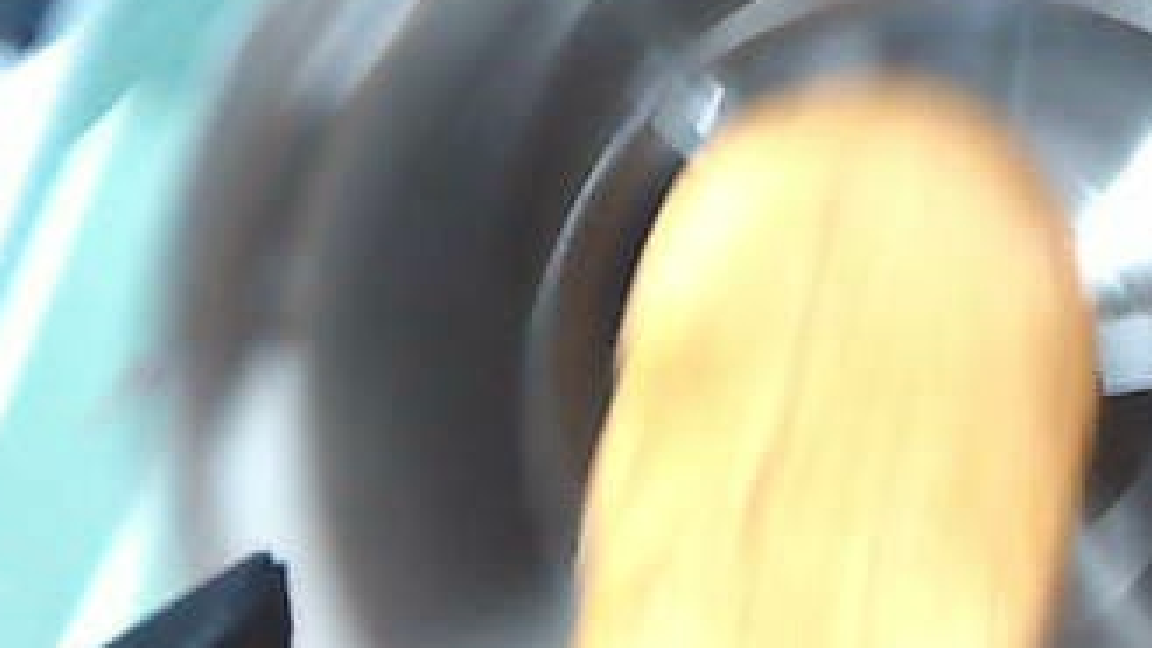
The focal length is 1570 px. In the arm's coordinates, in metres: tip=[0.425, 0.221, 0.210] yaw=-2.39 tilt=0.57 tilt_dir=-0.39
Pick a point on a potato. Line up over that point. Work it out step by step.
Potato: at (831, 516)
Where the gripper would land: (852, 571)
Gap right in the picture ~ -0.002 m
Gap up in the picture ~ 0.005 m
Picture right, in the arm's axes = (cos(yaw), sin(yaw)) = (cos(-2.39), sin(-2.39)) = (-0.731, -0.683)
Picture up, in the arm's axes = (-sin(yaw), cos(yaw)) = (0.683, -0.731)
Move = gap right * picture right + gap up * picture up = -0.002 * (-0.731, -0.683) + 0.005 * (0.683, -0.731) = (0.005, -0.002) m
Target = tip + move = (0.425, 0.221) + (0.005, -0.002) = (0.430, 0.219) m
Distance to move = sqrt(0.005**2 + (-0.002)**2) = 0.005 m
Lined up to begin with (within 0.02 m)? 0.005 < 0.02, so yes
